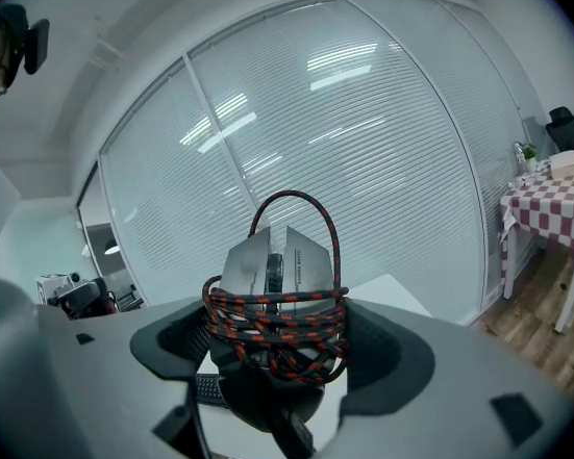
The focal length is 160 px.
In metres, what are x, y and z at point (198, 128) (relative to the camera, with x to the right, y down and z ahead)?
(-0.464, -0.537, 0.661)

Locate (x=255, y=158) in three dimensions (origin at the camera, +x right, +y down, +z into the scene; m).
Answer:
(-0.141, -0.328, 0.673)

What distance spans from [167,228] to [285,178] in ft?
2.41

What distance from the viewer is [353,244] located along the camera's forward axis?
2.290 ft

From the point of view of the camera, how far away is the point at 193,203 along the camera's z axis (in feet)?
2.39

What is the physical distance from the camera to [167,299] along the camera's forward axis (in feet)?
2.74

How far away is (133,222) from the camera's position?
0.80 meters

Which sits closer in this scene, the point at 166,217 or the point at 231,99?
the point at 231,99

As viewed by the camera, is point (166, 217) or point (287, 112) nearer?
point (287, 112)

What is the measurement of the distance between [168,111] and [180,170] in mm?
433

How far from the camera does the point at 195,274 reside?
78.5cm

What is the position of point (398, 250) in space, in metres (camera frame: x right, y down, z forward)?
(0.535, 0.104, 0.678)

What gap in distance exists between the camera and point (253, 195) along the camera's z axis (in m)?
0.70

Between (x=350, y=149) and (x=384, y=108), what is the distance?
0.29 metres

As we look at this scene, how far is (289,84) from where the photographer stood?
60.0 centimetres

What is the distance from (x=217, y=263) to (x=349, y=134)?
901mm

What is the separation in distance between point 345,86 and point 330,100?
11.5 centimetres

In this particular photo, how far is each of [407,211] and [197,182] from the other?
1.05 m

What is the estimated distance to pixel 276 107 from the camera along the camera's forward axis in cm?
62.7

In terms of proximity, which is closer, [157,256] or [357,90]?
[357,90]

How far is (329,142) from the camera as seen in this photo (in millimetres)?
640
